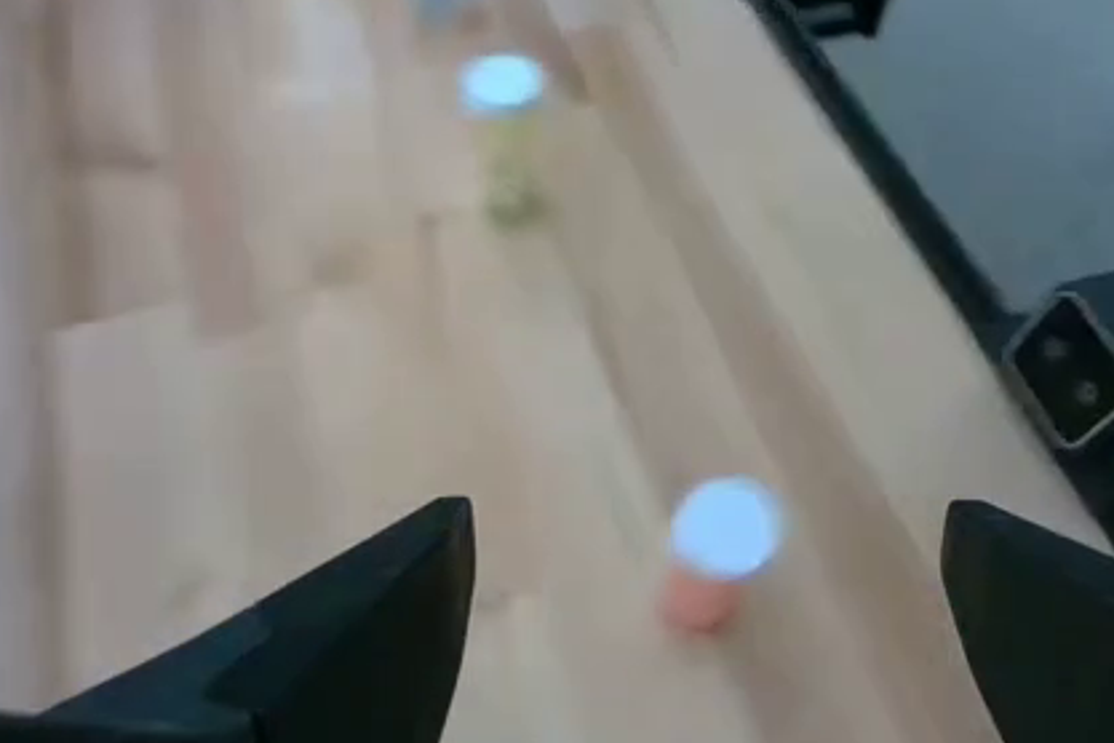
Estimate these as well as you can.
From this photo, how wide is the white cap at (725,527), in centimetres? Tell me briefly.
Answer:
Just about 2.8 centimeters.
